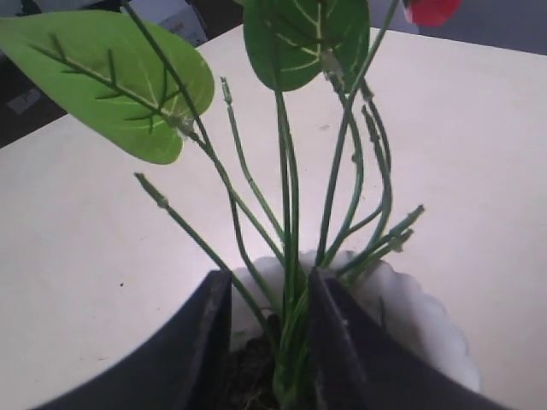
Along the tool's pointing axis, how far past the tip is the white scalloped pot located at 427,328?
24 mm

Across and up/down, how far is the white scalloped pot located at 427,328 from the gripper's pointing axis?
57 mm right; 29 mm down

